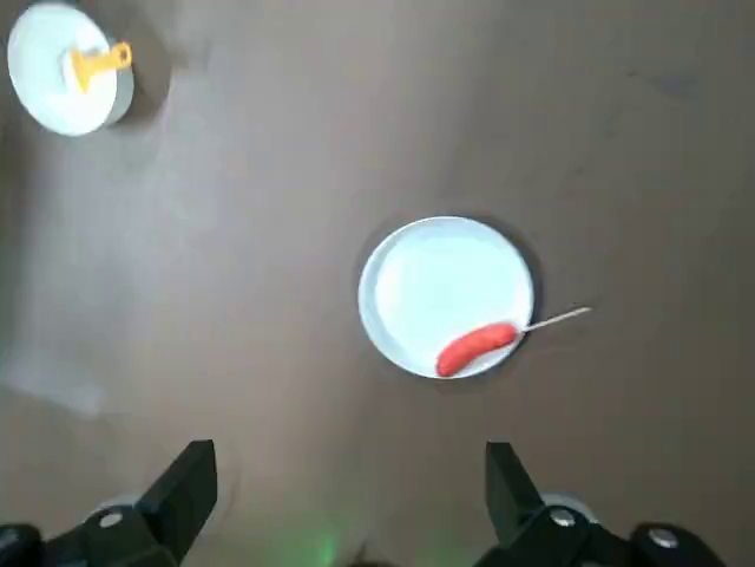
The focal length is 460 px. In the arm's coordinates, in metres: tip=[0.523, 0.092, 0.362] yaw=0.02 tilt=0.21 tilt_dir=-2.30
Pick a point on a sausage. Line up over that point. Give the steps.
Sausage: pixel (477, 349)
Where the gripper would land: (420, 249)
Offset right in the image ≈ 0.064 m
Offset up in the image ≈ -0.103 m
Image right, in the arm's axes = (cos(yaw), sin(yaw)) = (cos(0.02), sin(0.02)) = (1.000, 0.020)
Image up, in the arm's axes = (-sin(yaw), cos(yaw)) = (-0.020, 1.000)
Move = offset right × image right + offset up × image up = 0.064 × (1.000, 0.020) + (-0.103) × (-0.020, 1.000) = (0.066, -0.102) m
Target = tip + move = (0.523, 0.092) + (0.066, -0.102) = (0.589, -0.010) m
Length of the move = √(0.066² + (-0.102)²) = 0.121 m
Lined up to begin with (within 0.02 m)? 0.121 ≥ 0.02, so no
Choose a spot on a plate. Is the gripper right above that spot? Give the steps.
Plate: pixel (407, 285)
Where the gripper would land: (420, 249)
Offset right in the image ≈ -0.014 m
Offset up in the image ≈ -0.042 m
Image right, in the arm's axes = (cos(yaw), sin(yaw)) = (cos(0.02), sin(0.02)) = (1.000, 0.020)
Image up, in the arm's axes = (-sin(yaw), cos(yaw)) = (-0.020, 1.000)
Move = offset right × image right + offset up × image up = -0.014 × (1.000, 0.020) + (-0.042) × (-0.020, 1.000) = (-0.013, -0.042) m
Target = tip + move = (0.523, 0.092) + (-0.013, -0.042) = (0.510, 0.050) m
Length of the move = √((-0.013)² + (-0.042)²) = 0.044 m
Lined up (within 0.02 m)? 0.044 ≥ 0.02, so no
